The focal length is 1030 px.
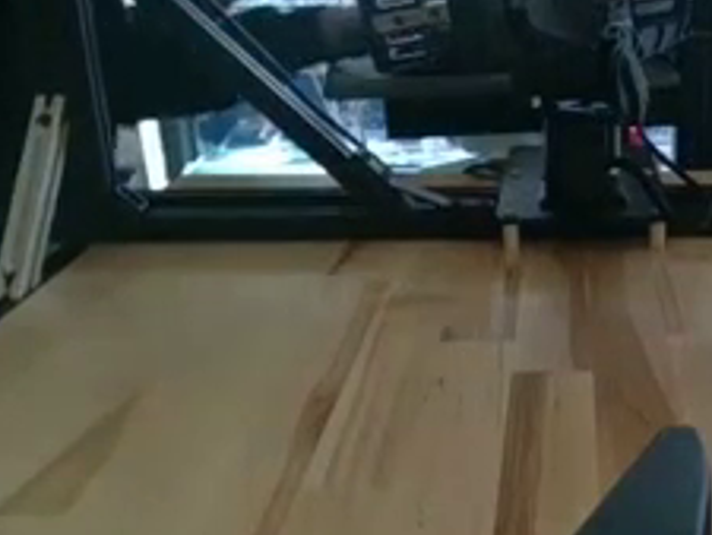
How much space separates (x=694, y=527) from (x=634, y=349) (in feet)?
1.667

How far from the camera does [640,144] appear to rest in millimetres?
770

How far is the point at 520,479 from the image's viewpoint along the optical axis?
451 millimetres

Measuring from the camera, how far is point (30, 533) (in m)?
0.458

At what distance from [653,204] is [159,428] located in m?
0.387

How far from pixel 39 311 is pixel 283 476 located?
277mm

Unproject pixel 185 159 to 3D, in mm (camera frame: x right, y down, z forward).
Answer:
(-135, -90, 922)

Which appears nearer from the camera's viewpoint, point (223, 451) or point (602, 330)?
point (223, 451)

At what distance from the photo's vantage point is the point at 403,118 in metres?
1.033

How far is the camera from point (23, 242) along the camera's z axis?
0.732 metres

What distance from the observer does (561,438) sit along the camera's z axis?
1.573 feet

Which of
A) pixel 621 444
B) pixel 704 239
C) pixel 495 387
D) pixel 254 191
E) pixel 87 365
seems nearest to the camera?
pixel 621 444

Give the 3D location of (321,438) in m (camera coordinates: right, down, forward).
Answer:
(-0.014, 0.081, 0.505)

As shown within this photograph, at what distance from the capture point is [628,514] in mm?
79

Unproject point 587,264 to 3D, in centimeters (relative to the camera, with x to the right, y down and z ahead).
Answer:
(15.9, -0.2, 69.6)

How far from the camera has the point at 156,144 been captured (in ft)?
2.893

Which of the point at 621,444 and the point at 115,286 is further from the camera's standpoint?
the point at 115,286

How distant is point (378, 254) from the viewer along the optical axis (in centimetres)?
74.2

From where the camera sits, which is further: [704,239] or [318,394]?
[704,239]

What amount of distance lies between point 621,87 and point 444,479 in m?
0.360

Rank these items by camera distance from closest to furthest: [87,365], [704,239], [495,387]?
[495,387], [87,365], [704,239]

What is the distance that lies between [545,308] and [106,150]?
0.345m

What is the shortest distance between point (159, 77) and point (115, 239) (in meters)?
0.123
